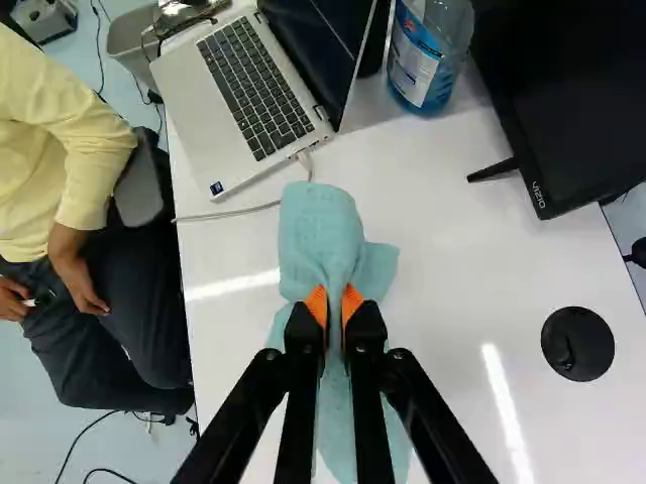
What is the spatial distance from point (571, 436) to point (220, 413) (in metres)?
0.405

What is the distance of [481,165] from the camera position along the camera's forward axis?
0.345m

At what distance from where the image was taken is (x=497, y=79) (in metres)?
0.299

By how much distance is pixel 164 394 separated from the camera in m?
0.831

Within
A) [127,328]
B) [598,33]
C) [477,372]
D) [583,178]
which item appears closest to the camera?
[598,33]

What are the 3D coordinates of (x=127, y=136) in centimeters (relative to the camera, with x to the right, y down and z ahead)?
(-39.5, -22.1, 45.8)

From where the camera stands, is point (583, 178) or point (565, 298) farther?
point (565, 298)

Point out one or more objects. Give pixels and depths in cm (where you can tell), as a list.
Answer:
- green towel (322, 227)
- tabletop (453, 283): 32.0 cm
- laptop (243, 101): 38.9 cm

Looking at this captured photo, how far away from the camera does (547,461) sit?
10.70 inches

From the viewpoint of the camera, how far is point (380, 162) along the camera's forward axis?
36.1cm

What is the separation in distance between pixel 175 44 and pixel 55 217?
0.396 m

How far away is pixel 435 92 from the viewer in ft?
1.060

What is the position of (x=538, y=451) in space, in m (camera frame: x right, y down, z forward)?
(0.243, 0.237, 0.275)

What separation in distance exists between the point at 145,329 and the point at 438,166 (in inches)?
26.48

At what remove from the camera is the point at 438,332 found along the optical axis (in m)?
0.310

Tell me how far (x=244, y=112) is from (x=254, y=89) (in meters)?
0.046

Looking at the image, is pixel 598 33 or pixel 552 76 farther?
pixel 552 76

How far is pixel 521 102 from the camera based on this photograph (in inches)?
10.71
